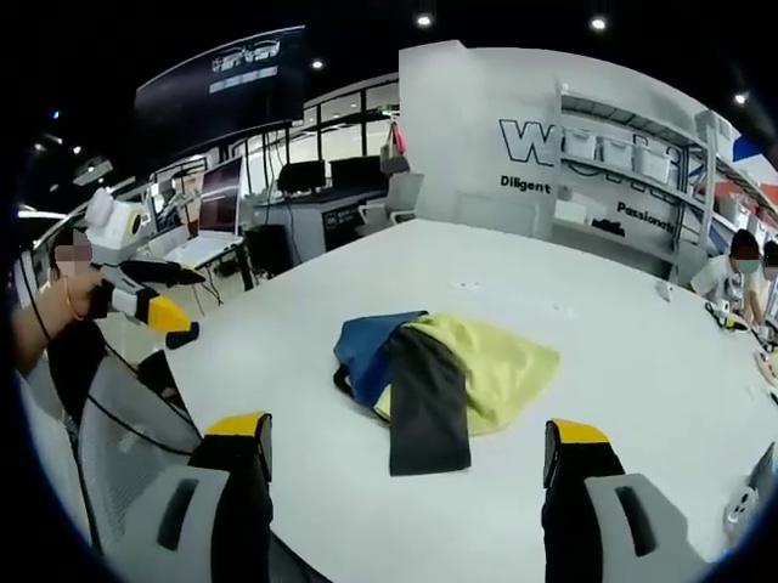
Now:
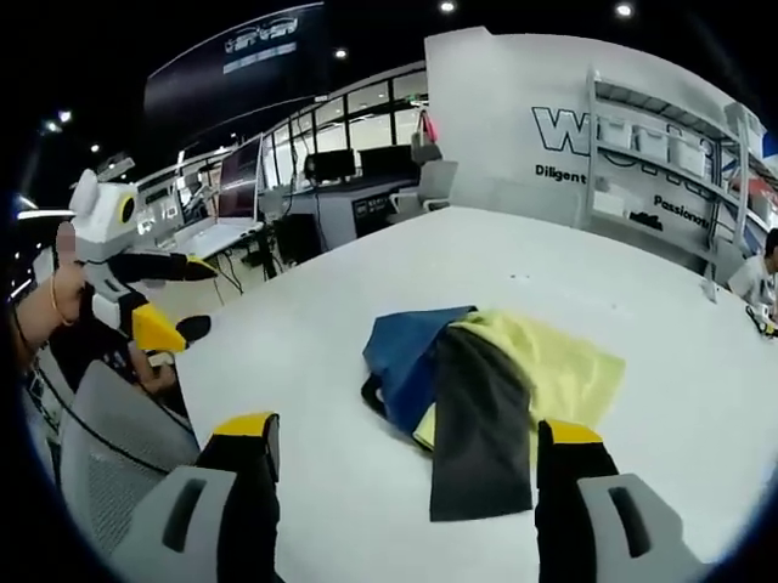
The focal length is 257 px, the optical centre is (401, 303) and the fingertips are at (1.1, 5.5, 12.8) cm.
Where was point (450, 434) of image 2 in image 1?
[402, 406]
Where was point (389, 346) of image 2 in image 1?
[354, 344]
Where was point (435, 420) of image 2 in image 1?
[391, 397]
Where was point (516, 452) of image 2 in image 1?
[454, 420]
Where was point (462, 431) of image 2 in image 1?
[411, 404]
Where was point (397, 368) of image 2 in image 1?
[360, 359]
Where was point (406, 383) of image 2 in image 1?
[367, 370]
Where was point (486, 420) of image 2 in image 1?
[429, 396]
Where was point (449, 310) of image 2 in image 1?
[403, 314]
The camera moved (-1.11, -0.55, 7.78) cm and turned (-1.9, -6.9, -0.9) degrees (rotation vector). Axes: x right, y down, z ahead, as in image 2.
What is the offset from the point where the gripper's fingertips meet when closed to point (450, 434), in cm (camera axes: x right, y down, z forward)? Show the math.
Same point in image 1: (402, 406)
Lens distortion: too large to triangulate
Estimated depth ≈ 20.6 cm
Right of the camera ≈ 4.3 cm
Down from the camera ≈ 11.7 cm
Offset = (right, down, depth) - fingertips = (4.3, 11.7, 20.6) - (1.1, 5.5, 12.8) = (3.2, 6.2, 7.8) cm
Between the fingers? no
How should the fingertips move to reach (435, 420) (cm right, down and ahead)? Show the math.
Same point in image 1: (391, 397)
Lens distortion: too large to triangulate
Estimated depth ≈ 21.8 cm
Right of the camera ≈ 3.1 cm
Down from the camera ≈ 10.8 cm
Offset = (right, down, depth) - fingertips = (3.1, 10.8, 21.8) - (1.1, 5.5, 12.8) = (2.0, 5.3, 9.0) cm
Between the fingers? no
